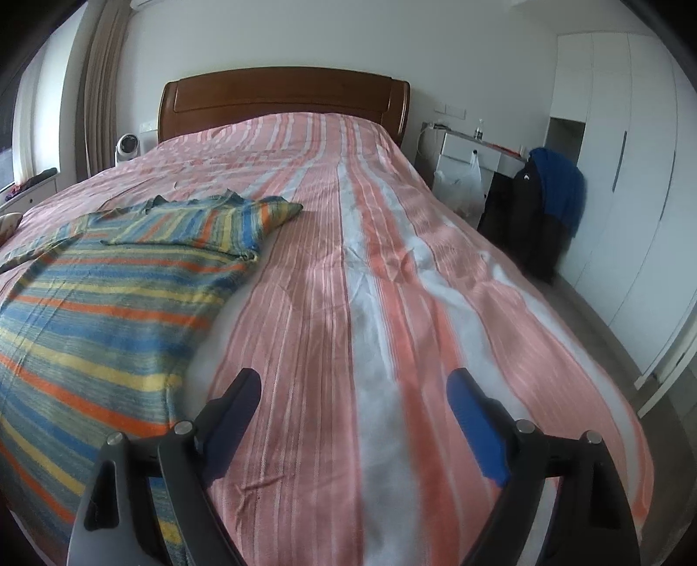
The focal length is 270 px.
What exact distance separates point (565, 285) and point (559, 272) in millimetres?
154

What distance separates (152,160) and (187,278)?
1165mm

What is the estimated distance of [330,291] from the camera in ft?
0.768

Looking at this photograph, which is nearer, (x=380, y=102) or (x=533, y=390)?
(x=533, y=390)

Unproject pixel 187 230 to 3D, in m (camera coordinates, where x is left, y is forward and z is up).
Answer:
(0.210, 0.289, 0.087)

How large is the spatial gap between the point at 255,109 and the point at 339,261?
1.743m

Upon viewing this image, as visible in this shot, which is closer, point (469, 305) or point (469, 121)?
point (469, 305)

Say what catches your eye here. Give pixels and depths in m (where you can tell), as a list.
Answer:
- bed [392, 305]: 0.225 m
- bedside cabinet [470, 161]: 1.381 m
- wooden headboard [283, 99]: 1.364 m
- sweater [100, 314]

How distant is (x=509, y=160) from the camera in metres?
1.395

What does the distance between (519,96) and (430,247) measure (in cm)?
248.4

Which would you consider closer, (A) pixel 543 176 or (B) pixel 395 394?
(B) pixel 395 394

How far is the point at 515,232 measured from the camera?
1.496 m

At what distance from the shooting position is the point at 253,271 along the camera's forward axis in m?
0.246

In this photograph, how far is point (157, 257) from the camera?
22.4 centimetres

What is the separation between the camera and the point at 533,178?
1337 millimetres

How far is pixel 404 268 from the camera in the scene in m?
0.280

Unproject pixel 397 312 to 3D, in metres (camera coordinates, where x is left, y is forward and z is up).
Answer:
(-0.038, 0.218, -0.012)

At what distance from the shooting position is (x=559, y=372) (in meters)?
0.165
